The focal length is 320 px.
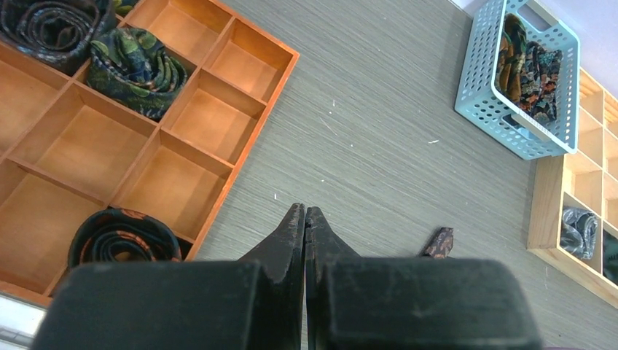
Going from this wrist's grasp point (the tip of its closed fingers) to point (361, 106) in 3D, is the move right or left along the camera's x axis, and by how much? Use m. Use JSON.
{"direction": "right", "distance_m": 0.081}

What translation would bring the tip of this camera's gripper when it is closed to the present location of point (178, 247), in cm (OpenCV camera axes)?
(-10.5, 4.0, 10.9)

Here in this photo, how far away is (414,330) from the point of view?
3.0 centimetres

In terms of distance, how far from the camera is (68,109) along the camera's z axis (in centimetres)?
30.2

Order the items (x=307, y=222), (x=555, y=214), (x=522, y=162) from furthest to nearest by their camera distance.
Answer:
1. (x=522, y=162)
2. (x=555, y=214)
3. (x=307, y=222)

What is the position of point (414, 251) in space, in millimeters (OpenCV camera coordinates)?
(151, 106, 448)

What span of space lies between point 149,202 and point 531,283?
59.8cm

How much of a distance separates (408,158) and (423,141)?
0.155ft

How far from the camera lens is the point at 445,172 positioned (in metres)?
0.51

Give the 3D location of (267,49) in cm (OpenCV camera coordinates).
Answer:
(-5.3, -16.2, 39.8)

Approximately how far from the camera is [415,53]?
1.805 ft

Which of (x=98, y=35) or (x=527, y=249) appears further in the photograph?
(x=527, y=249)

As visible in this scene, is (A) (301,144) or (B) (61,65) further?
(A) (301,144)

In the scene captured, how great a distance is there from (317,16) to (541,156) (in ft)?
1.54

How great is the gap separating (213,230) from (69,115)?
0.597 feet

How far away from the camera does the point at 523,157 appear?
591mm

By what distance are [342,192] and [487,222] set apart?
27.4 centimetres

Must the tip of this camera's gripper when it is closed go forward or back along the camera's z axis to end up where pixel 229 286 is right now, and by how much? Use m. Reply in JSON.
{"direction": "back", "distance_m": 0.116}

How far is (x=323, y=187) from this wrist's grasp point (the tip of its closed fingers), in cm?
26.8

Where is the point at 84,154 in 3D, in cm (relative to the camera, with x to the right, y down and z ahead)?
(-22.5, -2.2, 31.3)

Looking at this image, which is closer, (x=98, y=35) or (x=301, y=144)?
(x=98, y=35)

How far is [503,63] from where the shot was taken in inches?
22.76

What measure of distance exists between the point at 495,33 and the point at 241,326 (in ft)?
2.14

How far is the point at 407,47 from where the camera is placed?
1.790 ft

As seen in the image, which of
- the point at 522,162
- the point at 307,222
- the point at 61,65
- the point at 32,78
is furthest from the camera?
the point at 522,162

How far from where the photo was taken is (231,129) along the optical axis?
0.38 metres

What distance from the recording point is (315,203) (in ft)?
1.33
